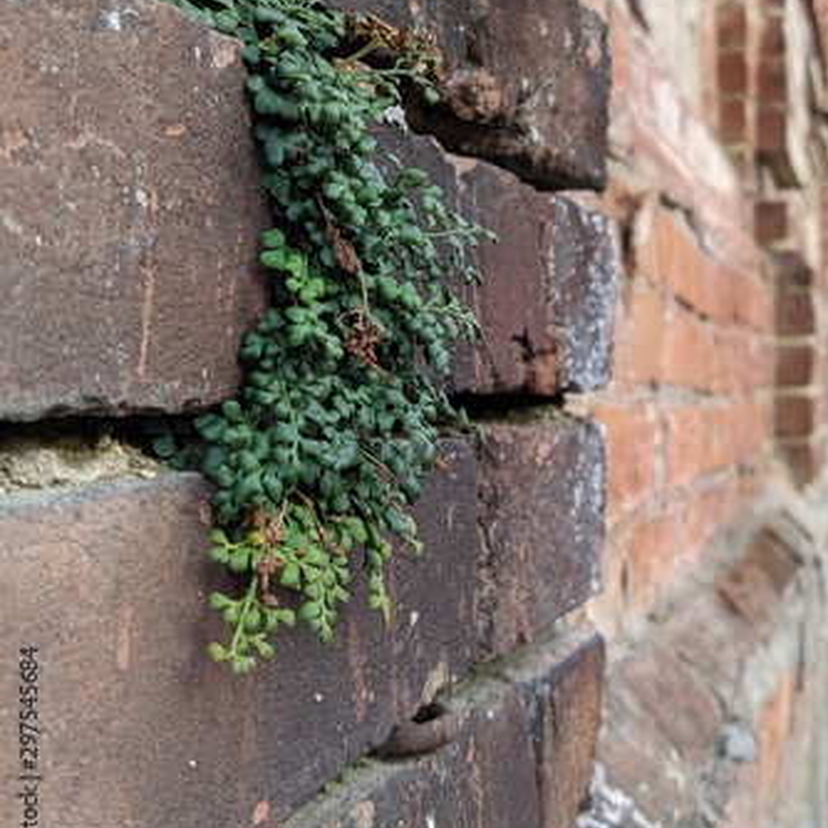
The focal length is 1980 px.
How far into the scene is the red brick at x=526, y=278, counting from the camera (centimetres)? The depth is 60 centimetres.
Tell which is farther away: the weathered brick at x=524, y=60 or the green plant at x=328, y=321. I think the weathered brick.
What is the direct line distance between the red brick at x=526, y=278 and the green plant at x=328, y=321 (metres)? I'd say 0.14 metres.
